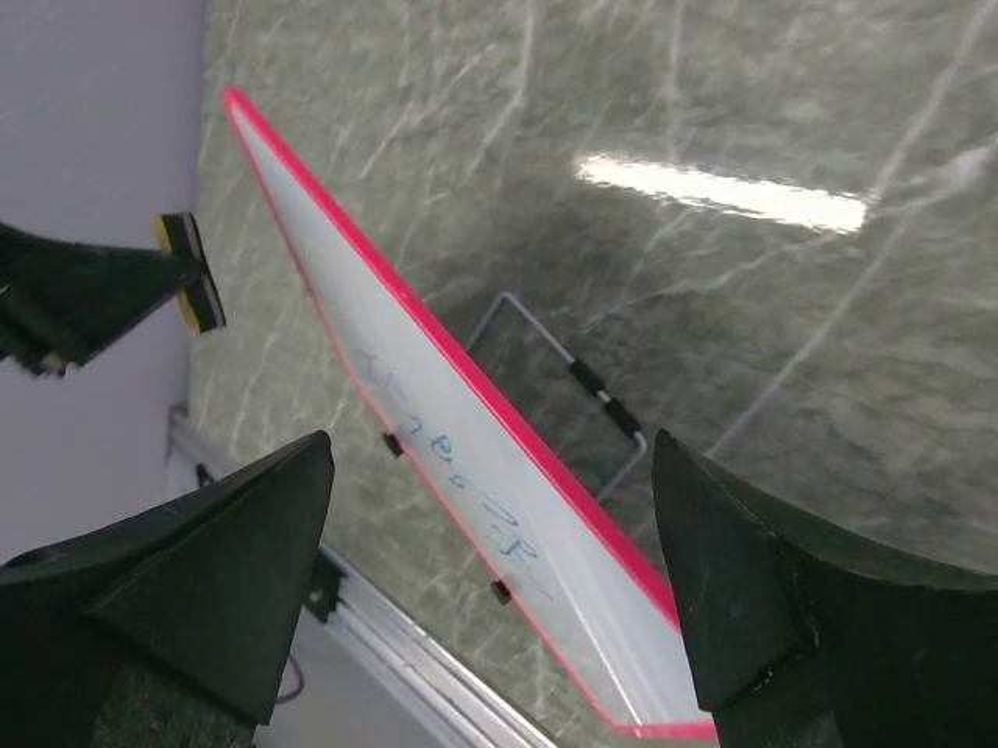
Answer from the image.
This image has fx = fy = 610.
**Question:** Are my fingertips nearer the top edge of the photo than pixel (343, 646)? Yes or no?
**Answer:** yes

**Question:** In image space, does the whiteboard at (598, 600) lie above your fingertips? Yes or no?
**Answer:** no

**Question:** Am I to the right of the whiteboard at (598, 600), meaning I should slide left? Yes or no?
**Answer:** no

